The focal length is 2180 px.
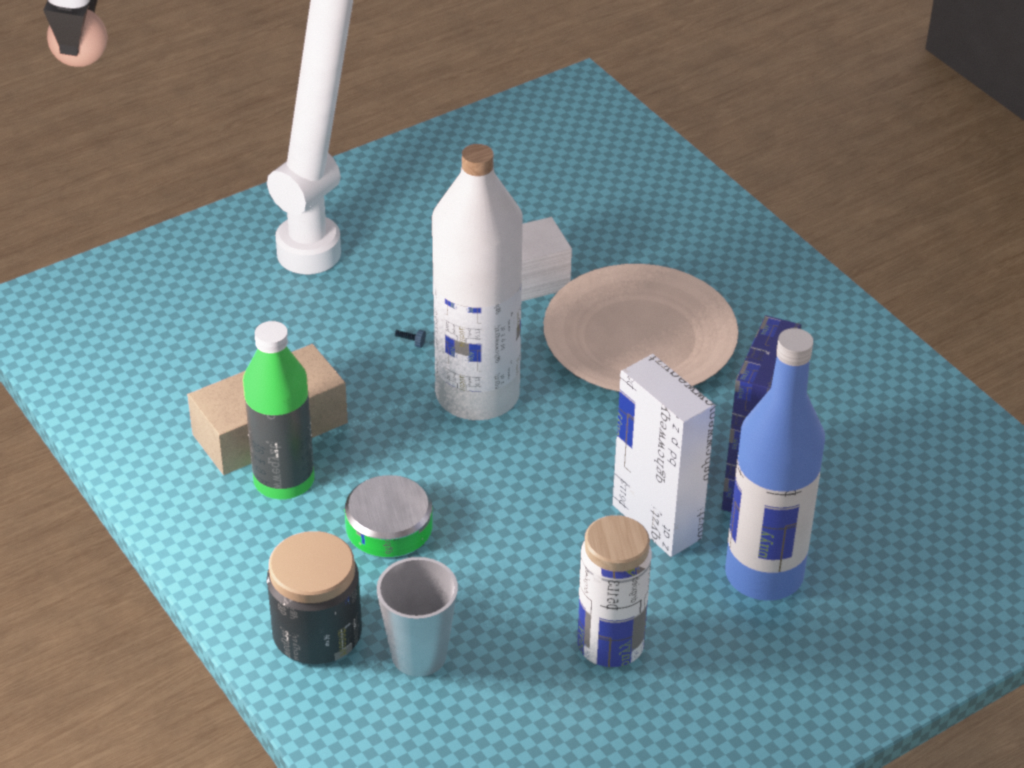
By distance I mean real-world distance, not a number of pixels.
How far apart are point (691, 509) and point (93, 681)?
1059 millimetres

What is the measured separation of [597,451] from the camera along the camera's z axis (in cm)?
222.3

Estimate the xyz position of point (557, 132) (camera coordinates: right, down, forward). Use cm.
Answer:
(5.4, -30.1, 261.2)

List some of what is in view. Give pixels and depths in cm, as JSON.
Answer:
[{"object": "jar", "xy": [314, 598], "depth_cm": 195.2}, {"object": "can", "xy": [388, 516], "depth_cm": 210.6}]

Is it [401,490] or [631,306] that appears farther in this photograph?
[631,306]

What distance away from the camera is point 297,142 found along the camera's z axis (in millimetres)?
2302

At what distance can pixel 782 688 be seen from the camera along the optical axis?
2003 millimetres

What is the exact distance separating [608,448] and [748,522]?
0.809 feet

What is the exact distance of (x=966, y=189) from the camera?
141.33 inches

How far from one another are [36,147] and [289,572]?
6.134ft

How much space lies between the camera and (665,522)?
2.098 m

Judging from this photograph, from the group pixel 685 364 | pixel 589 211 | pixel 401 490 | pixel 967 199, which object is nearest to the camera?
pixel 401 490

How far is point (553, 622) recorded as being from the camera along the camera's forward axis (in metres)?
2.057

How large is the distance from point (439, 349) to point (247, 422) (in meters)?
0.217

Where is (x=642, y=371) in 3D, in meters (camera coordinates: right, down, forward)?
(0.122, -0.012, 2.042)

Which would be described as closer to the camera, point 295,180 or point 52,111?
point 295,180

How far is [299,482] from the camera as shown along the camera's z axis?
2.161 m

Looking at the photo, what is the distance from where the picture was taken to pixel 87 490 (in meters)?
2.183
